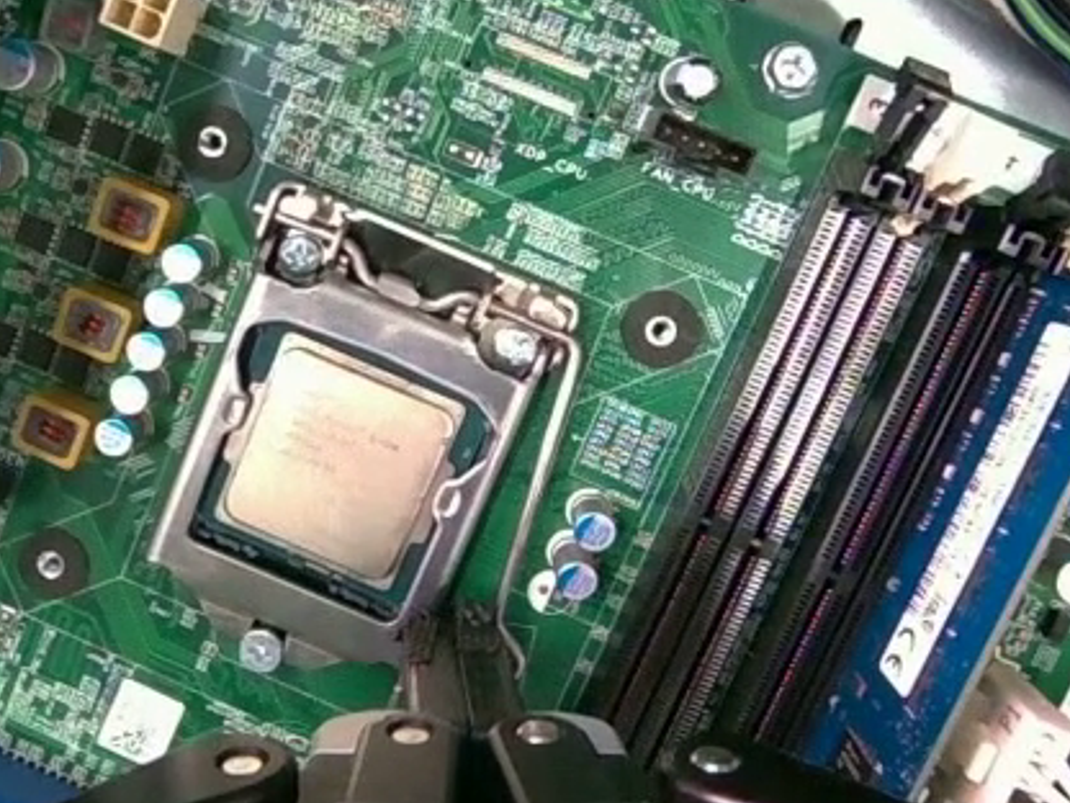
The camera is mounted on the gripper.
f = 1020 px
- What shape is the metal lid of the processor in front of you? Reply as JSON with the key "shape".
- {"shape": "square"}
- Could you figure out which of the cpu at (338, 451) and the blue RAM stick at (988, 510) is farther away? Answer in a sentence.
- Of the cpu at (338, 451) and the blue RAM stick at (988, 510), the one farther from the camera is the cpu.
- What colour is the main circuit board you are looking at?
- Green
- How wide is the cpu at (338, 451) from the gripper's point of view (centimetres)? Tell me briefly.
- The cpu at (338, 451) has a width of 3.0 cm.
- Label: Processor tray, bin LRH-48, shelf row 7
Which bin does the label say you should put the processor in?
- Bin LRH-48
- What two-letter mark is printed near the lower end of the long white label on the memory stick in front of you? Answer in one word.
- CE
